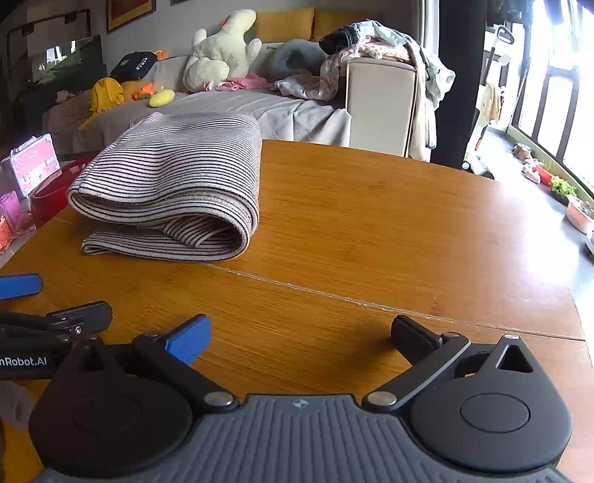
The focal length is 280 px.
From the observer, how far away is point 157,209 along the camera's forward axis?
17.3 cm

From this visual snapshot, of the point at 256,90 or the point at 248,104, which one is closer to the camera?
the point at 248,104

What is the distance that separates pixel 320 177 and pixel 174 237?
0.170 meters

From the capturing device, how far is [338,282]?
180 mm

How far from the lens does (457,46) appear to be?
87.5cm

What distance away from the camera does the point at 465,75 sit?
0.964m

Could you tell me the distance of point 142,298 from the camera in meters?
0.165

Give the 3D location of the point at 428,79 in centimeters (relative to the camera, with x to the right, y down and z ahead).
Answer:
(52.5, -71.0, 87.8)

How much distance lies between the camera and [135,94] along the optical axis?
146.1cm

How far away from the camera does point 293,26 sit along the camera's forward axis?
122.9 centimetres

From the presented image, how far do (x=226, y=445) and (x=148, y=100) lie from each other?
6.035 ft

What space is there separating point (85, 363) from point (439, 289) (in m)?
0.199

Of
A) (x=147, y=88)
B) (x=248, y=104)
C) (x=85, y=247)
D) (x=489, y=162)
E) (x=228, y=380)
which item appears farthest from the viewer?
(x=489, y=162)

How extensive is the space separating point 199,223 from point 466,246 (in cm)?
21.8

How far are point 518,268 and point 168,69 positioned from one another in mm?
2160

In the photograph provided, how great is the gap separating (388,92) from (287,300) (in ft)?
2.866

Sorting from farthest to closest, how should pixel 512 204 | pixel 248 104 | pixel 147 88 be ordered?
1. pixel 147 88
2. pixel 248 104
3. pixel 512 204

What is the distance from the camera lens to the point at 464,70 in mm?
947

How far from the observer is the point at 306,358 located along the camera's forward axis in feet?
0.455

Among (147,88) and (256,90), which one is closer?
(256,90)

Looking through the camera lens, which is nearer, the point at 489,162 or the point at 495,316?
the point at 495,316

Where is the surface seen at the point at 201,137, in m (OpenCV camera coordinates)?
(-0.085, -0.099, 0.212)

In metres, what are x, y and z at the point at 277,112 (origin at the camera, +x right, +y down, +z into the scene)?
(-0.089, -0.523, 0.931)
